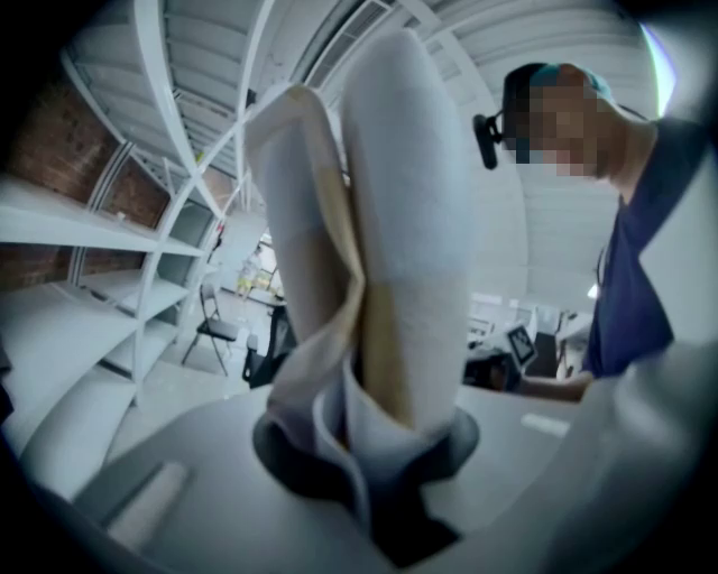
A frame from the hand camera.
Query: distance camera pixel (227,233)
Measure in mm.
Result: 3058 mm
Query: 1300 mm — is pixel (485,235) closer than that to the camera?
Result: no
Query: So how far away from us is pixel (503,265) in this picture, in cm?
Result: 265.5 cm
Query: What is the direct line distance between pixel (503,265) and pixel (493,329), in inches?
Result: 58.0 in
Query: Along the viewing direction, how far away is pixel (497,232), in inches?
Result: 80.5 in
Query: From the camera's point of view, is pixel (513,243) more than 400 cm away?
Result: no
